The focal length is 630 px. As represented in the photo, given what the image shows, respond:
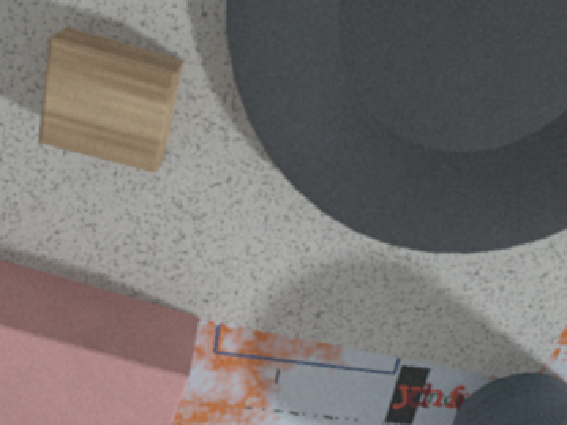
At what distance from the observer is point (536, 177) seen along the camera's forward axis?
9.39 inches

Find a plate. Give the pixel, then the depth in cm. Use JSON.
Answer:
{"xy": [487, 46], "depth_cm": 22.5}

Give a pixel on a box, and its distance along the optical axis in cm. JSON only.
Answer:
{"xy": [8, 353], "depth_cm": 22.8}

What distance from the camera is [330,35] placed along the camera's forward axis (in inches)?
8.72

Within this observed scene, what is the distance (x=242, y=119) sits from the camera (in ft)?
0.781

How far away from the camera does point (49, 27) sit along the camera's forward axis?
0.735 feet

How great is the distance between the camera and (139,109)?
0.697 feet

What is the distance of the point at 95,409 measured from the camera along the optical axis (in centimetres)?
23.9

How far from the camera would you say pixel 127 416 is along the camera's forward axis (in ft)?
0.790

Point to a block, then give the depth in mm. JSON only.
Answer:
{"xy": [108, 98], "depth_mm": 211}
